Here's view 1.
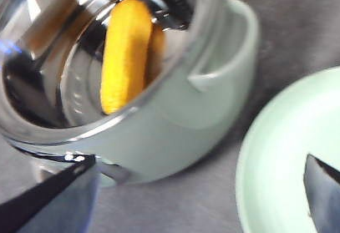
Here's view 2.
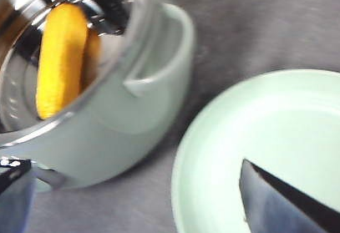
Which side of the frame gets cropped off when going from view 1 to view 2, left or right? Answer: left
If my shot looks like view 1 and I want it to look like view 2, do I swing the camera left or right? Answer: right
